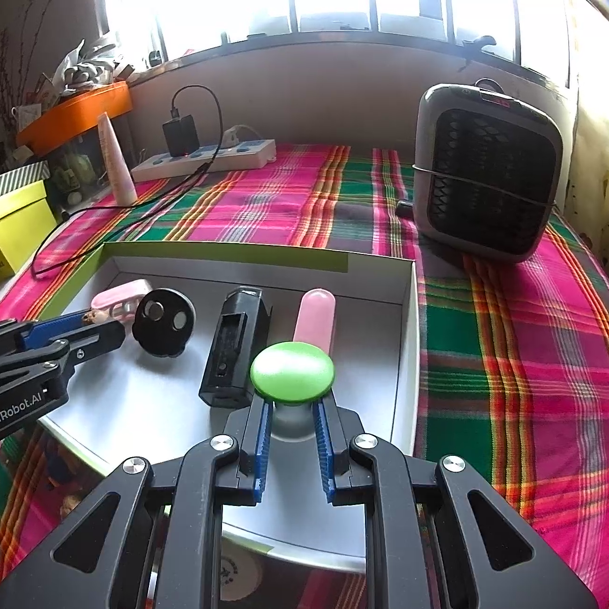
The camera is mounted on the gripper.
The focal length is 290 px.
Tell me if the green-capped knob at pixel 293,373 would slide into a 8 centimeters opening without touching the sides. True or false?
=> True
which is nearer, the grey fan heater at pixel 486,171 or the green-capped knob at pixel 293,373
=> The green-capped knob
